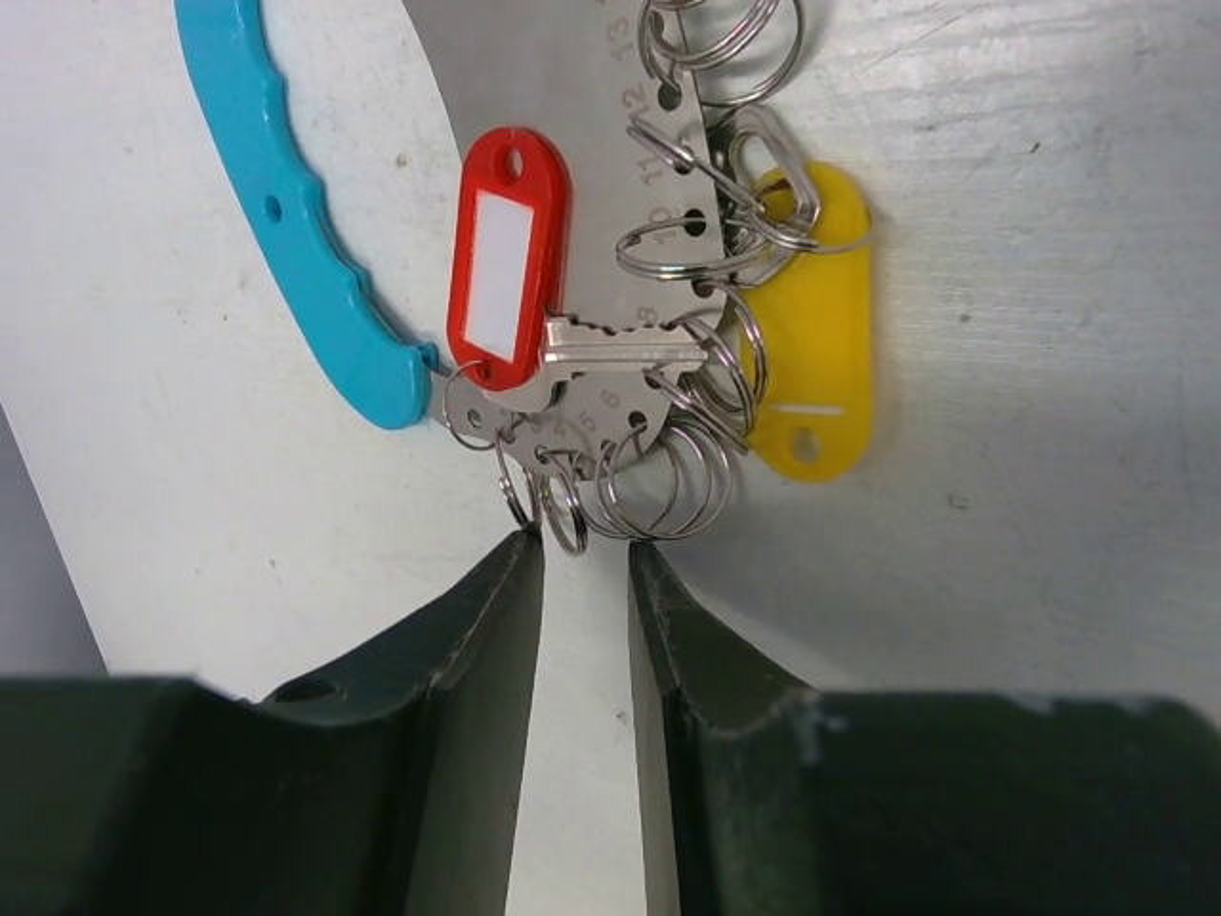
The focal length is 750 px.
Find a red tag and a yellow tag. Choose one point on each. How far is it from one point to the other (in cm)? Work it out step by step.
Red tag: at (510, 247), depth ≈ 13.6 cm
Yellow tag: at (811, 434), depth ≈ 12.2 cm
Offset across the image ≈ 6.1 cm
Depth offset = 13.6 − 12.2 = 1.4 cm
Straight-line distance = √(offset across the image² + depth offset²) = √(6.1² + 1.4²) = 6.3 cm
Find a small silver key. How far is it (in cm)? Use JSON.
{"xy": [575, 348], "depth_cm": 13.8}
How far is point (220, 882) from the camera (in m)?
0.037
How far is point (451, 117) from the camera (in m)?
0.143
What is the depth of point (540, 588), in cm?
14.5
